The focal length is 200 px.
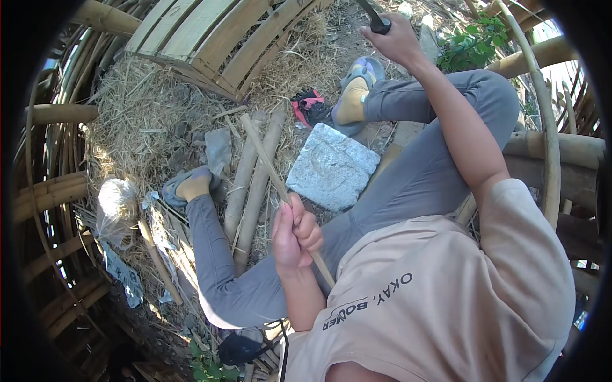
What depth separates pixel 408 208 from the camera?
34.1 centimetres

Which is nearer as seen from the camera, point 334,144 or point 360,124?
point 334,144

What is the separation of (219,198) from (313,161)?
0.39 meters

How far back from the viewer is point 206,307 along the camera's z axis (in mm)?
407

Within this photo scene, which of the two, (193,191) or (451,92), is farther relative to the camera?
(193,191)

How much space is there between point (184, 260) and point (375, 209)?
2.313ft

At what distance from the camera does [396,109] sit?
1.275 feet

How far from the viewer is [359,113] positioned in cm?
45.7

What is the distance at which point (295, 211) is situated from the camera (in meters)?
0.27

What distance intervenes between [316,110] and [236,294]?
0.55 metres

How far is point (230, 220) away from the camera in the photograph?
0.59 meters

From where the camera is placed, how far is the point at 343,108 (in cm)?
48.6

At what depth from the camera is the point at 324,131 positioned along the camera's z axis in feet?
1.61

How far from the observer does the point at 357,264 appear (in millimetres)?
325

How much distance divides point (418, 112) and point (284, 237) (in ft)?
1.24

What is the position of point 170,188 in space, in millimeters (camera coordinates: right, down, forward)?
(-513, -31, 578)

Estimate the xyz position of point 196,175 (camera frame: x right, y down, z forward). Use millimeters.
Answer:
(-382, -73, 572)

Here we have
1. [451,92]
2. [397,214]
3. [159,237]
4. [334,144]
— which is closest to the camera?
[451,92]

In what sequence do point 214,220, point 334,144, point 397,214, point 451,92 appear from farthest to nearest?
point 214,220, point 334,144, point 397,214, point 451,92

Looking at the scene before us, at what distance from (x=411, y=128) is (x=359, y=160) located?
23.8 cm

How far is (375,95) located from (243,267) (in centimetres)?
64.0

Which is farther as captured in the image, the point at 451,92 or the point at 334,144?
the point at 334,144

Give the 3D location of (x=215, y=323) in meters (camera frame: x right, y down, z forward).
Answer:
(-0.254, 0.336, 0.394)
